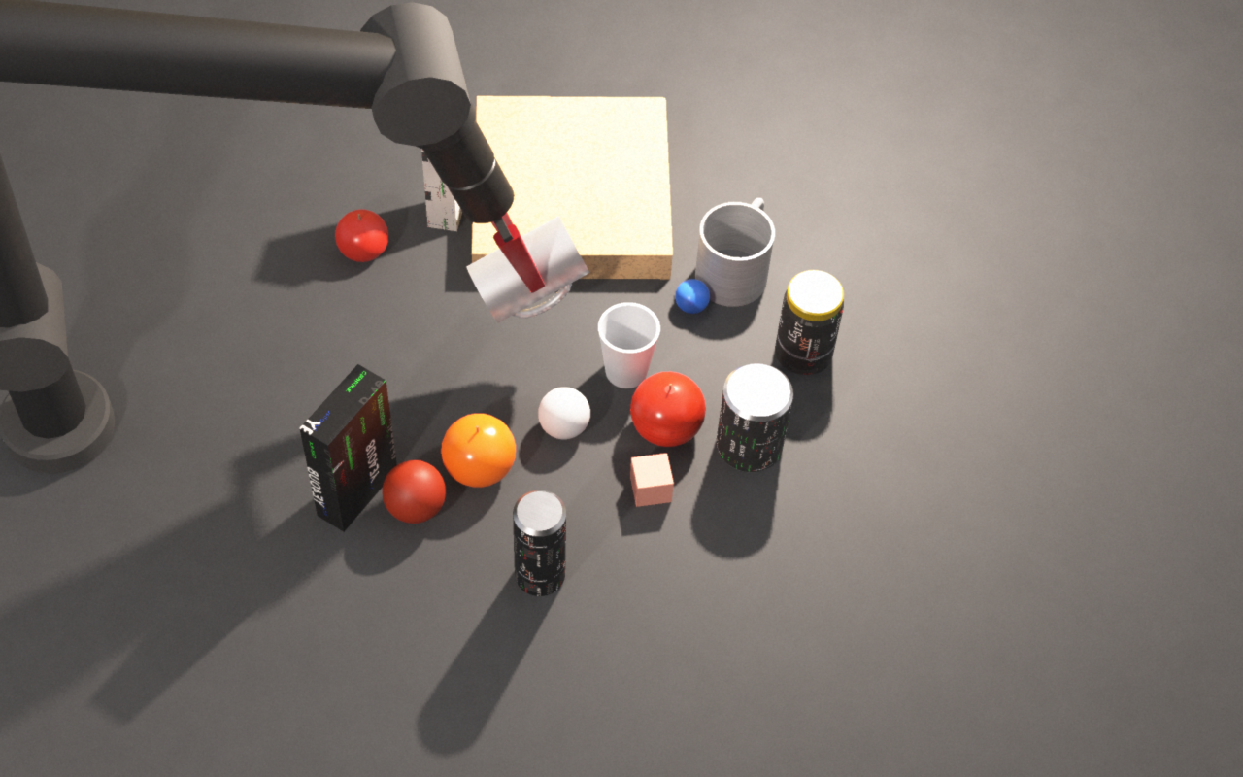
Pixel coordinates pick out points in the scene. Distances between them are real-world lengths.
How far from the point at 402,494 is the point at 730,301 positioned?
468 millimetres

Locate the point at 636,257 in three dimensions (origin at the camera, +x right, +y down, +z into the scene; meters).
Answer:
(0.017, -0.151, 2.113)

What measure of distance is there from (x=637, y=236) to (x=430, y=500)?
1.394ft

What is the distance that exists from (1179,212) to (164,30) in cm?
126.4

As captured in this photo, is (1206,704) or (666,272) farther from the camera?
(666,272)

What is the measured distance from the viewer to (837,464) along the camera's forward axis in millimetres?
2011

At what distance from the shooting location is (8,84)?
2288mm

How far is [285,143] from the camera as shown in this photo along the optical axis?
7.375 ft

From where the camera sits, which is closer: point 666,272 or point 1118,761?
point 1118,761

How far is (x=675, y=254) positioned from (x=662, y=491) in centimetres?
34.5

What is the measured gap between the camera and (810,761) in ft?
5.95

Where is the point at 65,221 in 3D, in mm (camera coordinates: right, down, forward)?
(-659, -197, 2166)

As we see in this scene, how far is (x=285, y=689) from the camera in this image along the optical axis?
6.029ft

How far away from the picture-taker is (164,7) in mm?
2373

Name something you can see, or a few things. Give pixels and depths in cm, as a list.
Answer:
- cup (627, 343): 206.6 cm

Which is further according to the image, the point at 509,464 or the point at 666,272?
the point at 666,272

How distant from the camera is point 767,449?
1962 millimetres

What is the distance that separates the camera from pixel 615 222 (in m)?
2.13
